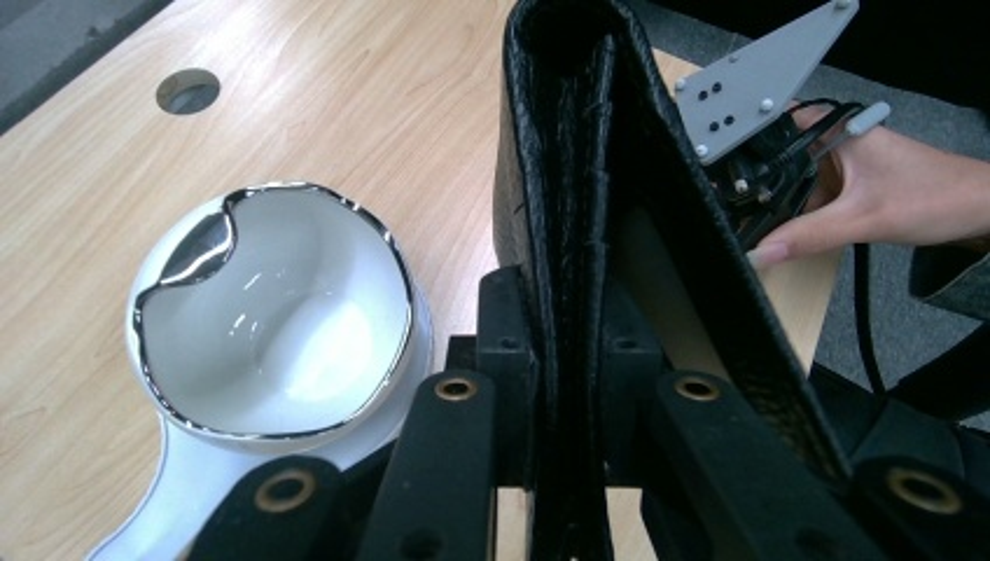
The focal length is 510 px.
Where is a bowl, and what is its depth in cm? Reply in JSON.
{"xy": [279, 333], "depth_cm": 31.0}
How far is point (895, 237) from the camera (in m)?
0.28
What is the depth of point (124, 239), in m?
0.35
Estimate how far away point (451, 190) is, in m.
0.38
